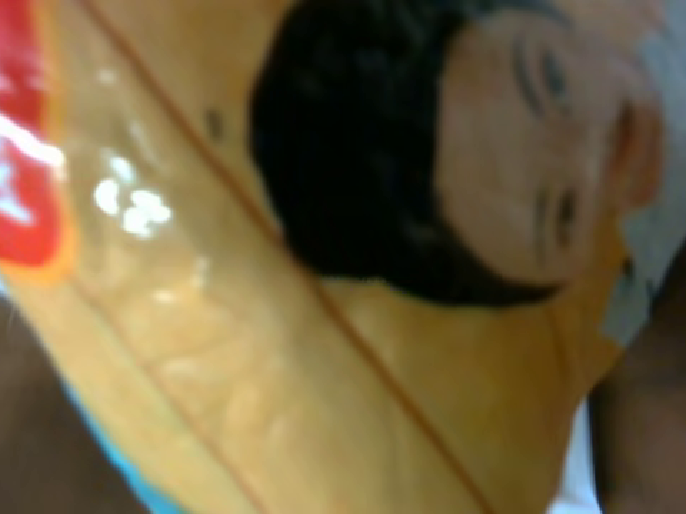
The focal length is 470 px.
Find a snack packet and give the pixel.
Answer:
(333, 286)

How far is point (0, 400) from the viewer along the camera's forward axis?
59.2 cm

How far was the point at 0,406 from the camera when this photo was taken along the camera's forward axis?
585 mm

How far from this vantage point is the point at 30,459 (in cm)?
48.9

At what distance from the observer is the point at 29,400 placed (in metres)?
0.554

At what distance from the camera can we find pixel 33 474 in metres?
0.474

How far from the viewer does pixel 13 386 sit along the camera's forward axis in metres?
0.595
